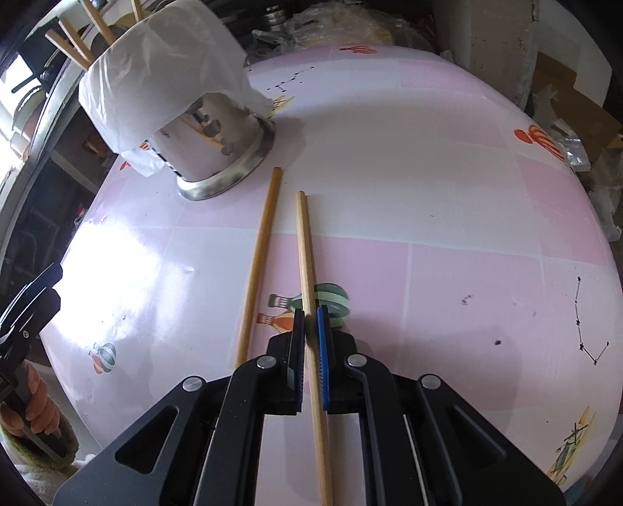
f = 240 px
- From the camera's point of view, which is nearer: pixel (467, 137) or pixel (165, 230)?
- pixel (467, 137)
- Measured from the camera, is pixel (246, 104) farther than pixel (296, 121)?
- no
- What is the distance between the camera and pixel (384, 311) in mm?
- approx. 125 mm
